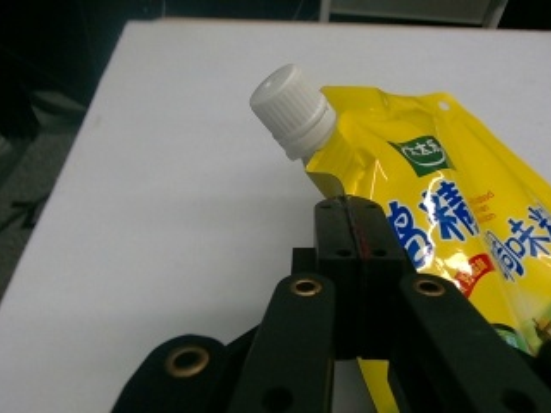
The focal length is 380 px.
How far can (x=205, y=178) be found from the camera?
217 mm

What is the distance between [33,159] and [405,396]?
1.399 m

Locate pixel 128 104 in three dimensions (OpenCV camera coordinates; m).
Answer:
(-0.100, -0.070, 0.265)

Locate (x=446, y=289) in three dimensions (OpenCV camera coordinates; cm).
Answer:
(3.2, 1.5, 6.6)

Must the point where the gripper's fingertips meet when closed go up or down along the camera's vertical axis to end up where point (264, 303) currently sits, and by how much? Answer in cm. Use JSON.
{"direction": "down", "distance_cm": 3.5}

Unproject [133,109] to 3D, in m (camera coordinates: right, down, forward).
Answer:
(-0.096, -0.066, 0.262)

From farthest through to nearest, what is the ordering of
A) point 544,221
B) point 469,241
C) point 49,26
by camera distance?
1. point 49,26
2. point 544,221
3. point 469,241

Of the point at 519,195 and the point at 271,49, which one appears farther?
the point at 271,49

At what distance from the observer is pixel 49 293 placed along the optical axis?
16.6 cm

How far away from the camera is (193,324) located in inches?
6.20

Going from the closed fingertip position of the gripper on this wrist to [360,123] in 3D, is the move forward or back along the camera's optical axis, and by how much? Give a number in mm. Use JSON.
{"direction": "forward", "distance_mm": 23}

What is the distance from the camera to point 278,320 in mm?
62

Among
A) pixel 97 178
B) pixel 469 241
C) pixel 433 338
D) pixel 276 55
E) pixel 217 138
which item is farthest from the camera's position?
pixel 276 55

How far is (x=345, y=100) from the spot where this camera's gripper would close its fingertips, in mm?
64

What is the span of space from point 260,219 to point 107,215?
0.077 metres

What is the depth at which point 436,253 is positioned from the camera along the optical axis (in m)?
0.101

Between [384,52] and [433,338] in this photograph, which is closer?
[433,338]

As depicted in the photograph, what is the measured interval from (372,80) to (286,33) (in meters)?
0.106

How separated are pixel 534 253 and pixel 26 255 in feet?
0.686

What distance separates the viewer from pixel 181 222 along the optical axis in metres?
0.194

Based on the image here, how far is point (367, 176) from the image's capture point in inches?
4.61

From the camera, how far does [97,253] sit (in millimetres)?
181

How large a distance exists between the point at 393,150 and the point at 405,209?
0.025 m

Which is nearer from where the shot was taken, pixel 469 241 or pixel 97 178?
pixel 469 241

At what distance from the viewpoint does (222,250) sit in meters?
0.183

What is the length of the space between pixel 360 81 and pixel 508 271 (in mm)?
225

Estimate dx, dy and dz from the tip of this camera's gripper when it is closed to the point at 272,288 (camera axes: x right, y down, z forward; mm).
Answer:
(-21, 29, 57)
